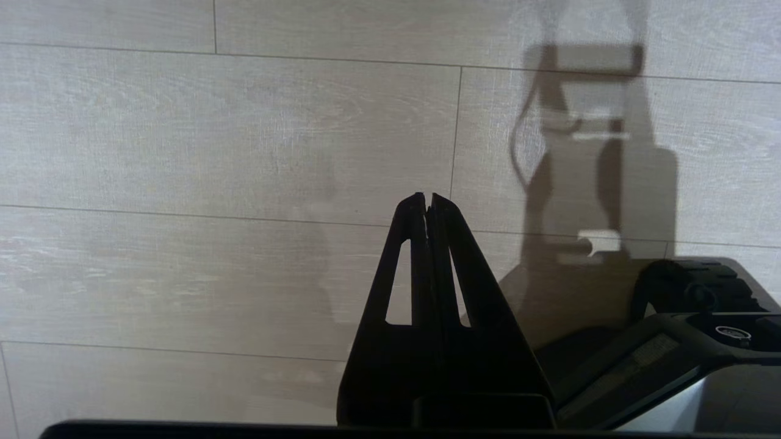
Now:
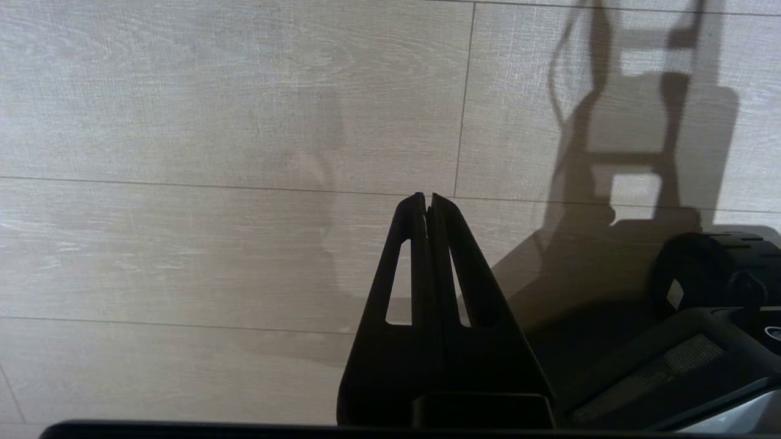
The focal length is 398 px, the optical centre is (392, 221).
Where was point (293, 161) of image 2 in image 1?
[306, 195]
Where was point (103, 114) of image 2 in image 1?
[144, 153]
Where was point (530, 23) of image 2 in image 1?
[507, 83]
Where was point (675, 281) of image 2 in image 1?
[648, 304]
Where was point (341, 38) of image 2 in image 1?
[352, 93]
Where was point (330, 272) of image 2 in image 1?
[334, 298]
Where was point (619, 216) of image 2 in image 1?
[595, 247]
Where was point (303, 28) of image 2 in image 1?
[320, 86]
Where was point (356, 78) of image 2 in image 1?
[362, 126]
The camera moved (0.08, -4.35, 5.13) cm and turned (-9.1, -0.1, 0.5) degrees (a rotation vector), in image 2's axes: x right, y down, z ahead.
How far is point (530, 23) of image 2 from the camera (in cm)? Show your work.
In image 1: (507, 83)
Lens distortion: small
Without the rotation = (507, 83) rotated by (9.1, 0.1, -0.5) degrees = (515, 6)
Parallax in y = 6 - 23 = -17 px
Pixels from centre = 6 - 221 = -215 px
Depth = (focal length * move down - pixels from centre * move ahead) / parallax = (398 * (-4.35) - (-215) * 5.13) / (-17) = (-1731.3 - (-1102.95)) / (-17) = -628.35 / (-17) = 37.0 cm
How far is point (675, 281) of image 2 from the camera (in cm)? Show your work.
In image 1: (648, 304)
Lens distortion: small
Without the rotation = (648, 304) rotated by (9.1, 0.1, -0.5) degrees = (644, 238)
Parallax in y = 238 - 281 = -43 px
Pixels from centre = 238 - 221 = 17 px
Depth = (focal length * move down - pixels from centre * move ahead) / parallax = (398 * (-4.35) - 17 * 5.13) / (-43) = (-1731.3 - 87.21) / (-43) = -1818.51 / (-43) = 42.3 cm
